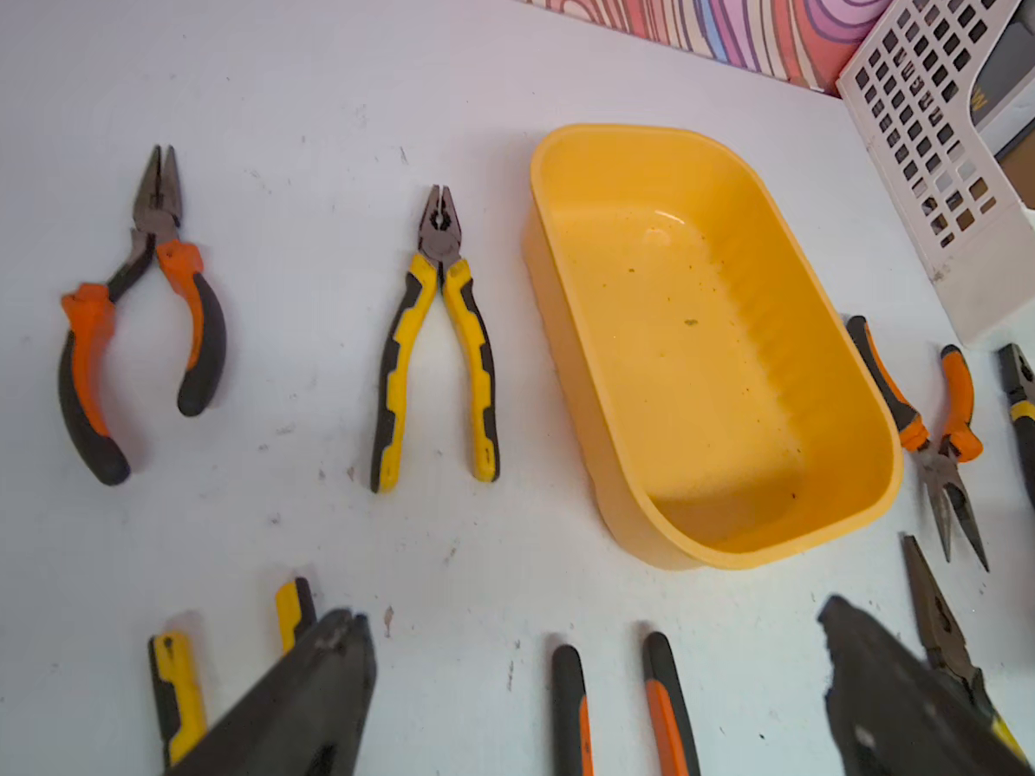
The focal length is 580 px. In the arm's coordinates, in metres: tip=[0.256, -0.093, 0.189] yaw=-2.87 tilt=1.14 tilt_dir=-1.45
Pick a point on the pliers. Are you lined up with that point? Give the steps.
Pliers: pixel (158, 205)
Spot straight below the gripper: (443, 726)
Error right in the picture: about -0.178 m
Error up in the picture: about 0.205 m
Picture right, in the arm's axes = (cos(yaw), sin(yaw)) = (cos(-2.87), sin(-2.87)) = (-0.963, -0.268)
Picture up, in the arm's axes = (-sin(yaw), cos(yaw)) = (0.268, -0.963)
Move = error right * picture right + error up * picture up = -0.178 * (-0.963, -0.268) + 0.205 * (0.268, -0.963) = (0.226, -0.150) m
Goal = tip + move = (0.256, -0.093) + (0.226, -0.150) = (0.482, -0.243) m
Distance to move = sqrt(0.226^2 + (-0.150)^2) = 0.271 m
Lined up (within 0.02 m)? 0.271 >= 0.02, so no
